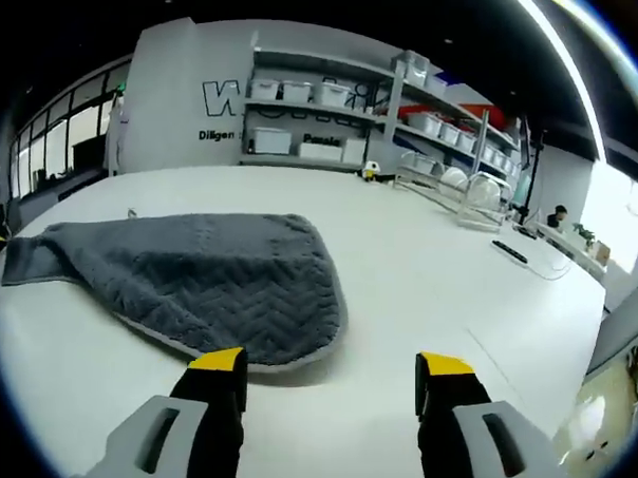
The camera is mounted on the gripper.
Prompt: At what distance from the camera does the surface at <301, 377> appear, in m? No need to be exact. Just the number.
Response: 0.14

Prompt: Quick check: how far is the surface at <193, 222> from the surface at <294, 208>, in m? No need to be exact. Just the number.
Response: 0.21

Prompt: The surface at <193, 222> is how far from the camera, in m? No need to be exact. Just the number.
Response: 0.33

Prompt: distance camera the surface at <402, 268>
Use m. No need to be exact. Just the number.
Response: 0.29

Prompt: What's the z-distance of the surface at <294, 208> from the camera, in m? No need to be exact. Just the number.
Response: 0.47

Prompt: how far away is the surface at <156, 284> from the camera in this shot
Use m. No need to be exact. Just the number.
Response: 0.19

